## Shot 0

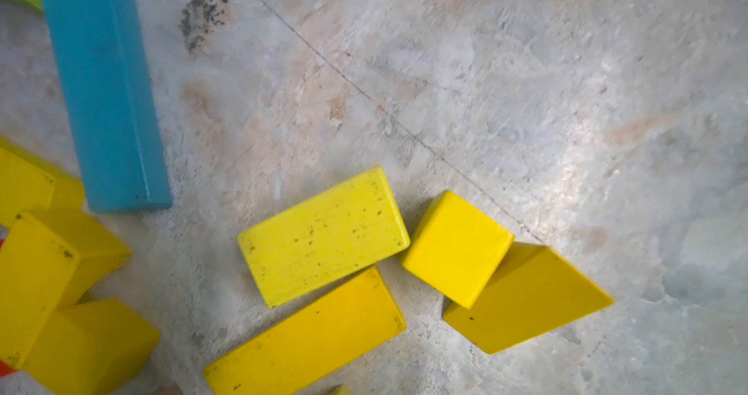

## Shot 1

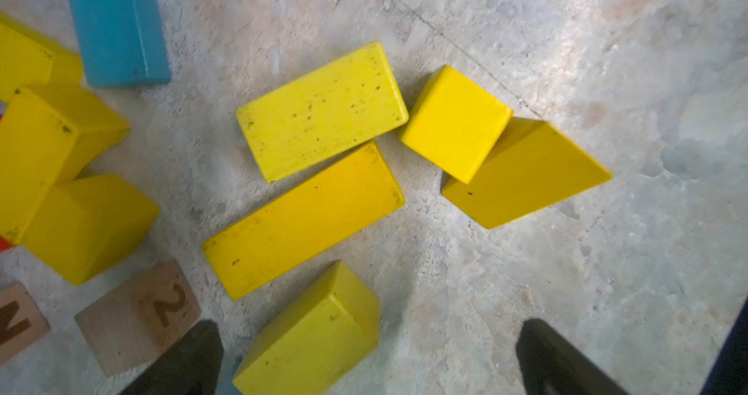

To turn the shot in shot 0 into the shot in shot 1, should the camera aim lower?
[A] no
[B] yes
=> [B]
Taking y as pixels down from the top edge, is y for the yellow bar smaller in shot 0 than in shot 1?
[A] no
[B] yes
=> [A]
